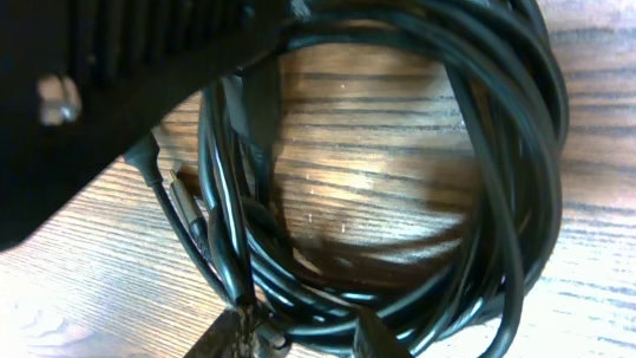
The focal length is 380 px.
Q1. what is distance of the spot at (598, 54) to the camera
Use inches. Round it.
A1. About 4 inches.

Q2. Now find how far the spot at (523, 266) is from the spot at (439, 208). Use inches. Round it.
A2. Roughly 1 inch in a straight line.

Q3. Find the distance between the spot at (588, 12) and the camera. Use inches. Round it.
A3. 3 inches.

